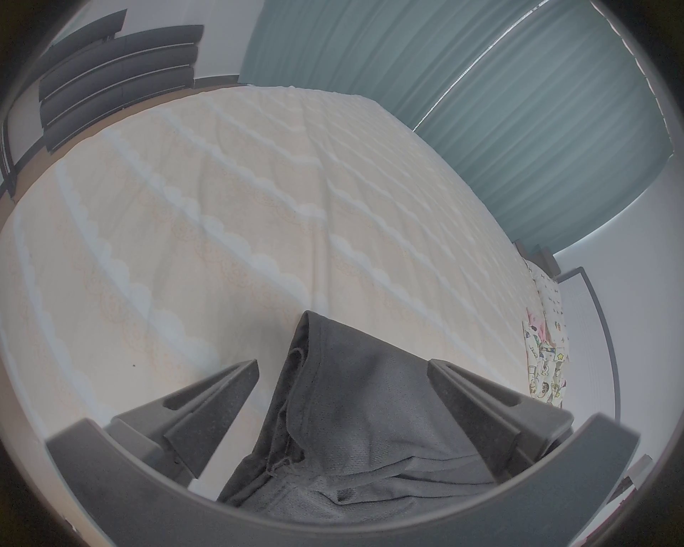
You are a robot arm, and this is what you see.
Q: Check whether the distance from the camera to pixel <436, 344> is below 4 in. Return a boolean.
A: false
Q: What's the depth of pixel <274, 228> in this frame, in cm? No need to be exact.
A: 16 cm
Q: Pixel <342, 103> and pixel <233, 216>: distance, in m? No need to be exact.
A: 0.61 m
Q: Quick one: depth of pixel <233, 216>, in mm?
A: 143 mm
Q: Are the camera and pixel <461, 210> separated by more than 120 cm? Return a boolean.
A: false
